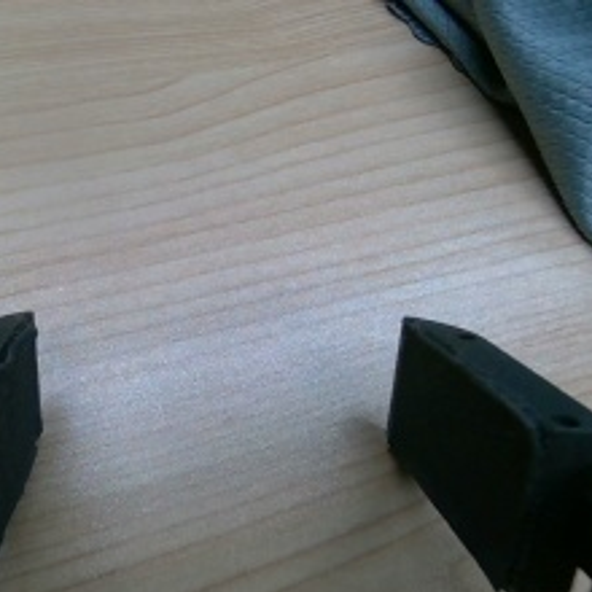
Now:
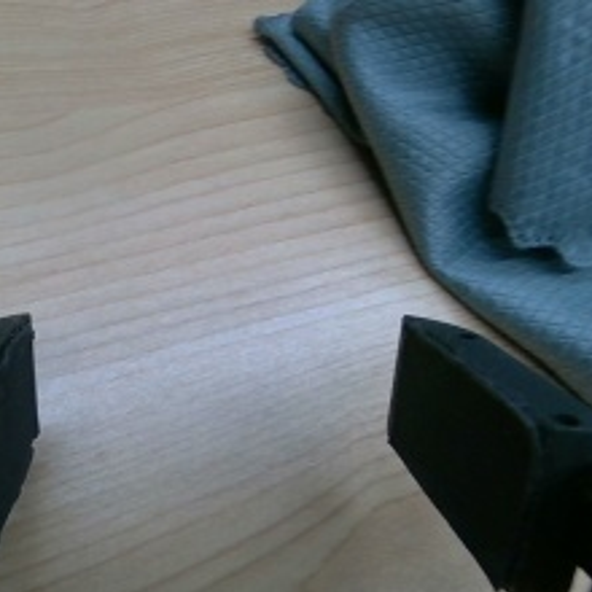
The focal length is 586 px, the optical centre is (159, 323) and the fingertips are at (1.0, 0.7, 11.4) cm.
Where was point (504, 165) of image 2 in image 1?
out of view
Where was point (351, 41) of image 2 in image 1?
out of view
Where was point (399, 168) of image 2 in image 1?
[551, 121]
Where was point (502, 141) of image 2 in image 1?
out of view
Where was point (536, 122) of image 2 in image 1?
out of view
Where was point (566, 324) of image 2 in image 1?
out of view
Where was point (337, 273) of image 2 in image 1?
[476, 238]
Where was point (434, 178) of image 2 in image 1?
out of view
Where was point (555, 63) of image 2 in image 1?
out of view
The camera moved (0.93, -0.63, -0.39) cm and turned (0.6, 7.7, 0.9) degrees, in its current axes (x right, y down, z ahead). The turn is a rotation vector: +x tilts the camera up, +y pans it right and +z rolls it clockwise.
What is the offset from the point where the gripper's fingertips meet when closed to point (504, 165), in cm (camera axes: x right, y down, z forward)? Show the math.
Match in image 1: out of view, so can't triangulate
Depth by eye ≈ 13.4 cm
Right of the camera = (x - centre x) · depth / focal length = (504 - 159) · 13.4 / 586 = 7.9 cm
Down from the camera = (y - centre y) · depth / focal length = (165 - 323) · 13.4 / 586 = -3.6 cm
From the fingertips = (right, down, depth) - fingertips = (7.9, -3.6, 13.4) - (1.0, 0.7, 11.4) = (6.9, -4.3, 2.0) cm
Would closing now pinch that exact spot? no
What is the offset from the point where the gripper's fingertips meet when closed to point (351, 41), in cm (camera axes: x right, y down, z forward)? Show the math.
Match in image 1: out of view, so can't triangulate
Depth by eye ≈ 15.0 cm
Right of the camera = (x - centre x) · depth / focal length = (351 - 159) · 15.0 / 586 = 4.9 cm
Down from the camera = (y - centre y) · depth / focal length = (41 - 323) · 15.0 / 586 = -7.2 cm
From the fingertips = (right, down, depth) - fingertips = (4.9, -7.2, 15.0) - (1.0, 0.7, 11.4) = (3.9, -7.9, 3.6) cm
Would closing now pinch that exact spot? no
